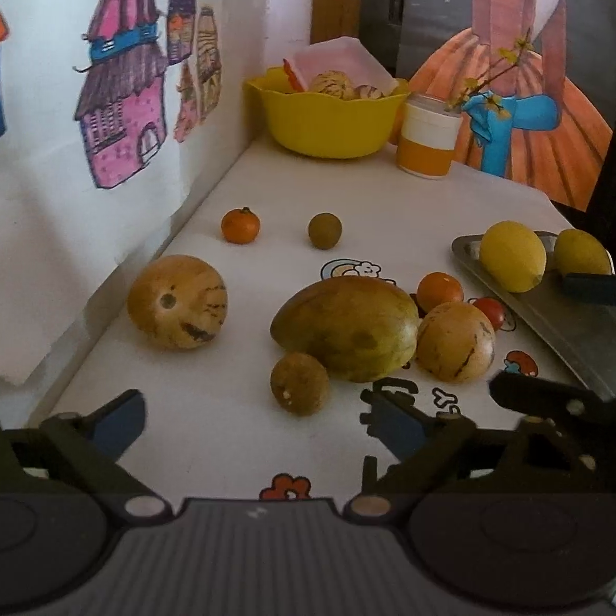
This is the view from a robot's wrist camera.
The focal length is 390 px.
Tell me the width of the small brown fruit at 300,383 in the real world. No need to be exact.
3 centimetres
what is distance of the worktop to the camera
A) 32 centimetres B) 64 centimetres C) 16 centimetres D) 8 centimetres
C) 16 centimetres
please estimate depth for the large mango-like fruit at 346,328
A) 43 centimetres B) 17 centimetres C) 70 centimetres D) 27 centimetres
B) 17 centimetres
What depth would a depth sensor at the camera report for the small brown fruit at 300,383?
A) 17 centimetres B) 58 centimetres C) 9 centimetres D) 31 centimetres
A) 17 centimetres
